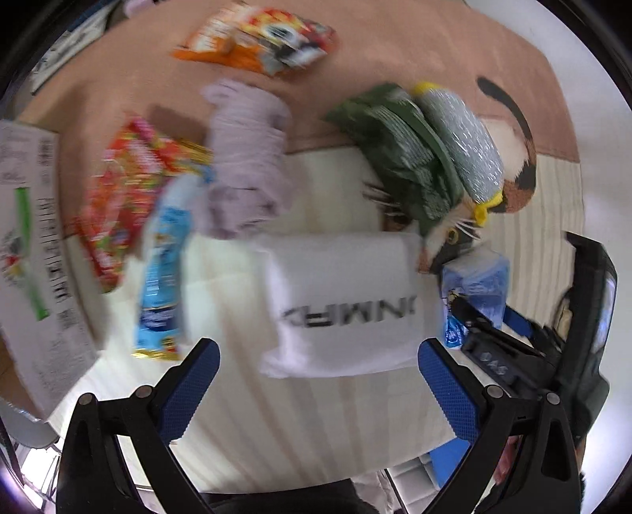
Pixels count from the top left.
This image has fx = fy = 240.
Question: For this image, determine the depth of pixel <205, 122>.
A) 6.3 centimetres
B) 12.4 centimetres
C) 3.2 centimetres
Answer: B) 12.4 centimetres

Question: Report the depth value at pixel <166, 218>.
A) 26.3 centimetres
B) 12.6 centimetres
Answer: B) 12.6 centimetres

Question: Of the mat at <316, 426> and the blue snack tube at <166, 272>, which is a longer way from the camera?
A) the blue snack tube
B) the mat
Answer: B) the mat

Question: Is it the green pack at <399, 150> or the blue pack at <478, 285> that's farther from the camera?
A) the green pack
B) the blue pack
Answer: B) the blue pack

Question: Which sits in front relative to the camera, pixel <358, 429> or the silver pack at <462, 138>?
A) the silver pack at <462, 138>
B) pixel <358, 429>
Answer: A) the silver pack at <462, 138>

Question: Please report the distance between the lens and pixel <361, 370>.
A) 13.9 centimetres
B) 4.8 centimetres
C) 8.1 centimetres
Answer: A) 13.9 centimetres

